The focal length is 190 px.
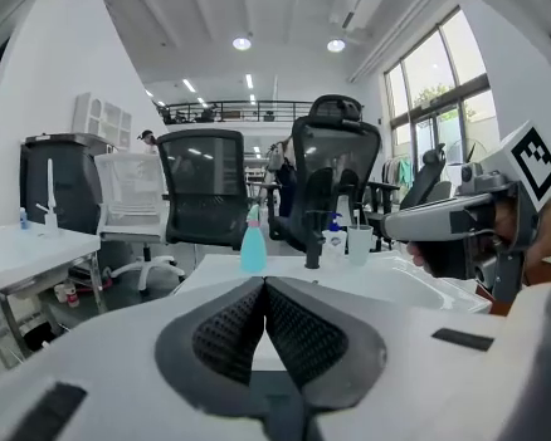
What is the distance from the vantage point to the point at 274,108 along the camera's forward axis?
5.64 m

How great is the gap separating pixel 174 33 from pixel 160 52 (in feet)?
2.89

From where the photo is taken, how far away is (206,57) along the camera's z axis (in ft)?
14.44

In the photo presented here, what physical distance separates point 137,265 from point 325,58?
7.03m

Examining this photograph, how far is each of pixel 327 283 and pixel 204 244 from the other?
711 mm

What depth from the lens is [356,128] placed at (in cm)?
81.5

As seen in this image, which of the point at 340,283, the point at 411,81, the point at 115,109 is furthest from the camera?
the point at 411,81

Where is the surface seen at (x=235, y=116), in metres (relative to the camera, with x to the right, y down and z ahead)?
(-1.337, -3.533, 5.714)

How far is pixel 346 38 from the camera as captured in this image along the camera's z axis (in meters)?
3.97

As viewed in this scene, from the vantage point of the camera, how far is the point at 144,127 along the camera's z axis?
110.54 inches

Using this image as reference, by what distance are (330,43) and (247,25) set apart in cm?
258.2

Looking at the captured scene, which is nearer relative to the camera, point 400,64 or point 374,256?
point 374,256

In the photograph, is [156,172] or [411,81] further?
[411,81]

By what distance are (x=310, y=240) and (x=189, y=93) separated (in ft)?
22.93

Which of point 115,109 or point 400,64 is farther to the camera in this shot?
point 400,64

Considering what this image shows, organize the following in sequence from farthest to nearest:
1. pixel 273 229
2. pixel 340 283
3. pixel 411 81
pixel 411 81, pixel 273 229, pixel 340 283

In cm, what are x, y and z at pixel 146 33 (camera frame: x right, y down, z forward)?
(-380.8, -537.7, 316.1)

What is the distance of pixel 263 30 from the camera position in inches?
152.84

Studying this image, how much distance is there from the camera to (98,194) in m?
0.93

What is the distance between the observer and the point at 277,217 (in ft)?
3.86

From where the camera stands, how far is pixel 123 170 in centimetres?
88.5

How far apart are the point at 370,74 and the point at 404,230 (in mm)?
7309

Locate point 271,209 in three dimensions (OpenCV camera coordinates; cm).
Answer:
(-2.6, -6.7, 114.5)
